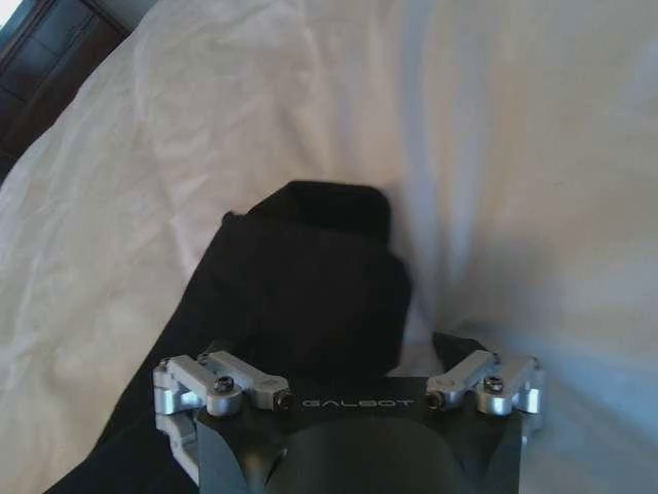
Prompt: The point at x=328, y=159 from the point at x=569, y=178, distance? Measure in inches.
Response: 5.9 inches

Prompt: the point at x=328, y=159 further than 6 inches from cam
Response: yes

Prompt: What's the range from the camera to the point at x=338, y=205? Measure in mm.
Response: 244 millimeters

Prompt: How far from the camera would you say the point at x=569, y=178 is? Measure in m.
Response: 0.173 meters

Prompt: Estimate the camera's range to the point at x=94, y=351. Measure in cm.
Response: 37.2 centimeters

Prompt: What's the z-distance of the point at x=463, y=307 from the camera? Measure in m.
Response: 0.182 meters

